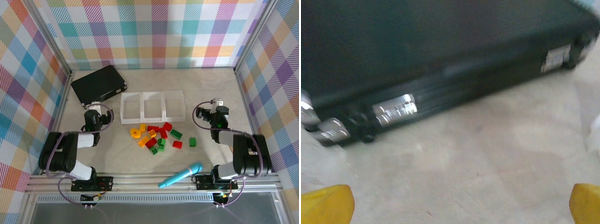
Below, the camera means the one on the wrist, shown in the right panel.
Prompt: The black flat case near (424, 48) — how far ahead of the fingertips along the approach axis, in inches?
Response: About 4.4 in.

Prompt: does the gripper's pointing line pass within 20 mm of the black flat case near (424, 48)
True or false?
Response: false

